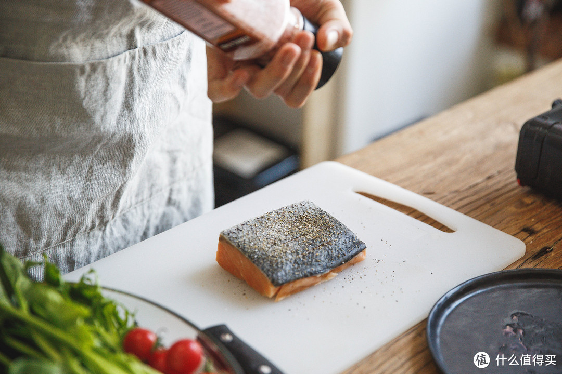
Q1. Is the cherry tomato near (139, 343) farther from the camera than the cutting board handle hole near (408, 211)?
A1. nope

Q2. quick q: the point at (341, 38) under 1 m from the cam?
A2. yep

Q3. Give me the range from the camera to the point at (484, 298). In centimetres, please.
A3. 65 cm from the camera.

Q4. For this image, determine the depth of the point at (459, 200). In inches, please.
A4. I'd estimate 32 in.

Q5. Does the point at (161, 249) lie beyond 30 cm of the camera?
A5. yep

